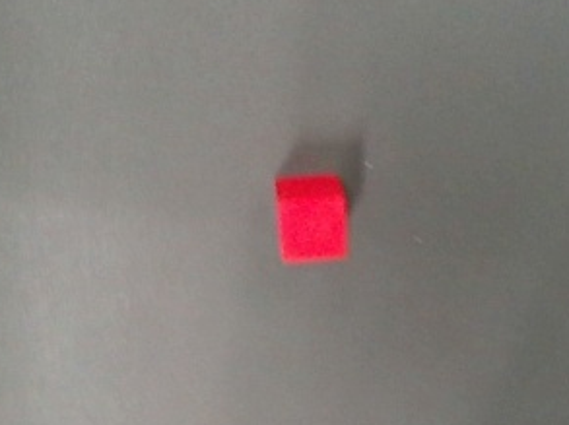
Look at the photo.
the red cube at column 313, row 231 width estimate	1.4 in
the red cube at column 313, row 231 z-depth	15.4 in
